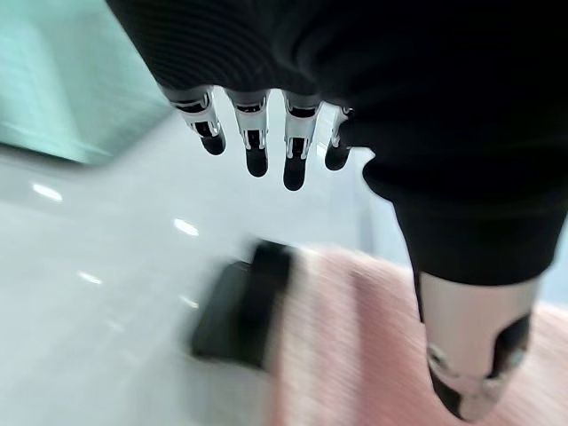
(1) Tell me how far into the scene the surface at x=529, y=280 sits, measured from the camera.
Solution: 6.2 centimetres
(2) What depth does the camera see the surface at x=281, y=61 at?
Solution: 7.1 centimetres
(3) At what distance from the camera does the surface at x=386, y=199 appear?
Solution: 6.9 centimetres
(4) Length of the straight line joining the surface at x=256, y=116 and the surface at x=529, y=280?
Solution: 11.8 centimetres
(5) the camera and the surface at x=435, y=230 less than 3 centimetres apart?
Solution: no
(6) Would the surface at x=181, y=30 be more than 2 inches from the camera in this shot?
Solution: yes
